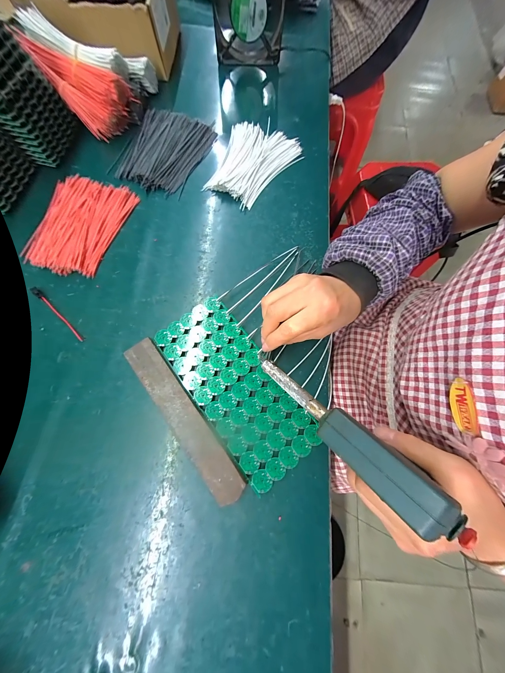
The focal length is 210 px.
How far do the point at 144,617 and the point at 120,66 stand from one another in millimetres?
722

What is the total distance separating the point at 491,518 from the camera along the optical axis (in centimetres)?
15.7

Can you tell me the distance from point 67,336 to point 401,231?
0.443 metres

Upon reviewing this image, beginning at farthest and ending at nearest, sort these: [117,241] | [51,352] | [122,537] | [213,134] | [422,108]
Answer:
[422,108] → [213,134] → [117,241] → [51,352] → [122,537]

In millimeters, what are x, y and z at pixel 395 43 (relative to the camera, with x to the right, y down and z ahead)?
(453, -930, 681)

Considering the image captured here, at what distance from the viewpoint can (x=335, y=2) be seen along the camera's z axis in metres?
0.626

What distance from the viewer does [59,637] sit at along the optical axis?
0.197 metres

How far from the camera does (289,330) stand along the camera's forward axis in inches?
8.67

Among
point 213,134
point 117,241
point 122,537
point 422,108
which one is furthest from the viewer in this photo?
point 422,108

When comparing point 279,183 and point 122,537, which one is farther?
point 279,183

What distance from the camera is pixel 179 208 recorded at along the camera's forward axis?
0.334 metres

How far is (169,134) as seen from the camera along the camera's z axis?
358 millimetres

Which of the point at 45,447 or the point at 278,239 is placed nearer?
the point at 45,447

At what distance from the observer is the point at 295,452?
23.6 centimetres

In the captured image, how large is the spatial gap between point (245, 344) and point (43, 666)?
1.130 feet

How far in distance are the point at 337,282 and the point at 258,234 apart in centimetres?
15.3

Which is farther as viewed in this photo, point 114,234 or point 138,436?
point 114,234

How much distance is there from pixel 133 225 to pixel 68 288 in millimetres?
129

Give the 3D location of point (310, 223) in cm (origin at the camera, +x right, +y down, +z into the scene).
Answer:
(8.9, -17.1, 32.6)

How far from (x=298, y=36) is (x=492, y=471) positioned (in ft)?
2.475

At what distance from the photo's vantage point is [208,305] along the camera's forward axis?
280mm

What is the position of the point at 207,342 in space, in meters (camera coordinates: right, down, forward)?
(-0.055, 0.008, 0.266)

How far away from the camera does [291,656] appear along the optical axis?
0.648 feet
